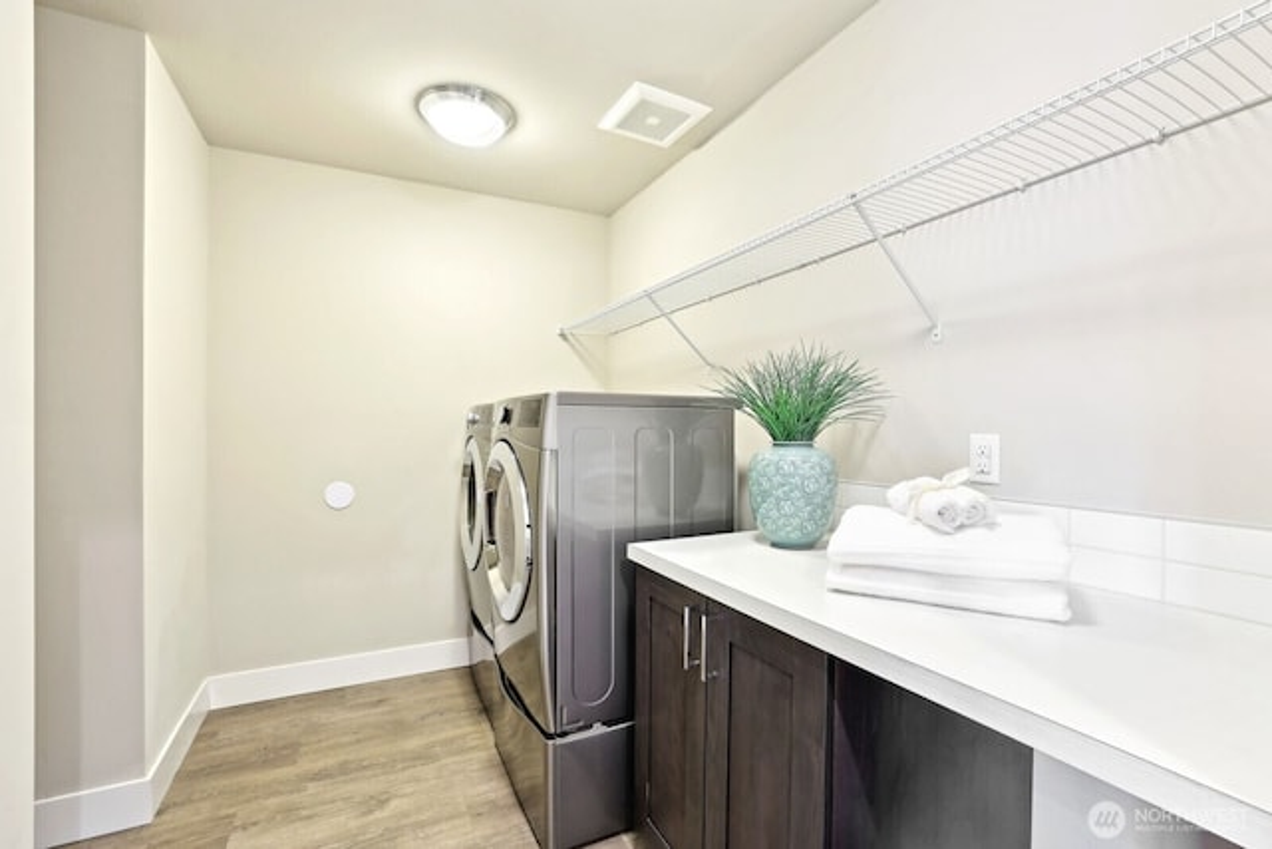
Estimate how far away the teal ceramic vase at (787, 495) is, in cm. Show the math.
Endpoints: (792, 443), (792, 549)
True span ≈ 26.9 cm
Apparent span = 549 − 443 = 106 px
Focal length ≈ 580 px
Depth = focal length × true span / apparent span = 580 × 26.9 / 106 = 147.2 cm
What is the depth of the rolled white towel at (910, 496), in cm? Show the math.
Endpoints: (891, 509), (929, 476)
True span ≈ 10.1 cm
Apparent span = √((929 − 891)² + (509 − 476)²) = 50 px
Depth = focal length × true span / apparent span = 580 × 10.1 / 50 = 117.2 cm
